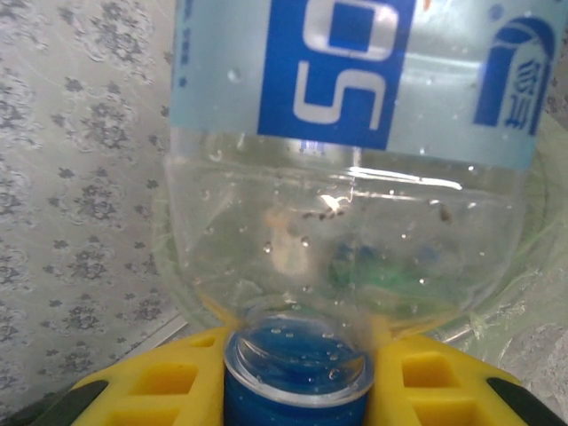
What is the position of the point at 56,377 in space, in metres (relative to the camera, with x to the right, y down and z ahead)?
(-0.321, 0.227, 0.476)

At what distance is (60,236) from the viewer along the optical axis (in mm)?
372

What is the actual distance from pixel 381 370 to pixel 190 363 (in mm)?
38

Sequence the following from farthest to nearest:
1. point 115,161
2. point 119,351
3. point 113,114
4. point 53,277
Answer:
point 119,351 > point 53,277 > point 115,161 > point 113,114

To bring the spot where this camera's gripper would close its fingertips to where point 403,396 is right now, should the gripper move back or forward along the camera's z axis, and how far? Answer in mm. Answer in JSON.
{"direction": "back", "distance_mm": 35}

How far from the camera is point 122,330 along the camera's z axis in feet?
1.637

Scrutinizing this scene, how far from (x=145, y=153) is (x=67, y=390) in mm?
381

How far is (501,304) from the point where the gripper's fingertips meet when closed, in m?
0.114

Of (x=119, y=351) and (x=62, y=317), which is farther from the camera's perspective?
(x=119, y=351)

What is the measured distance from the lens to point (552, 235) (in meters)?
0.166

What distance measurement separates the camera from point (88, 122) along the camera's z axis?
1.072ft

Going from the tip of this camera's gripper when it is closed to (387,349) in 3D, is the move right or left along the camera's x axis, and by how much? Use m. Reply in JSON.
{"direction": "right", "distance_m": 0.020}

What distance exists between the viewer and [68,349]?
0.461 metres

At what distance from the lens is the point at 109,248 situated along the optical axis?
415 mm

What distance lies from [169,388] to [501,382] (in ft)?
0.208

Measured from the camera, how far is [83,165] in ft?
1.133

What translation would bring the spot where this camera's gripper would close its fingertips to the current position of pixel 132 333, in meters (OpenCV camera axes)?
(-0.232, 0.143, 0.420)

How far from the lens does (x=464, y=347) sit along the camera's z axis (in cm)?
15.2

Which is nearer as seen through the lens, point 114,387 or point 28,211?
point 114,387

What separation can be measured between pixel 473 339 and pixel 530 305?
33 mm

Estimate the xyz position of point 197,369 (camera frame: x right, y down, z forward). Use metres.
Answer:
(-0.018, 0.031, 0.069)

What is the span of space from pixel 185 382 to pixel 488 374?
0.194ft

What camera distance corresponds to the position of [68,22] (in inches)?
10.97

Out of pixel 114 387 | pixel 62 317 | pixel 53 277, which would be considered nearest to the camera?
pixel 114 387

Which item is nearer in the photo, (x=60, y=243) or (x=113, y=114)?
(x=113, y=114)

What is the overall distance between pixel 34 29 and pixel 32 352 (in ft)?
1.240

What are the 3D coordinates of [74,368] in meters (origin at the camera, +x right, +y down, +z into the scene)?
(-0.302, 0.219, 0.485)
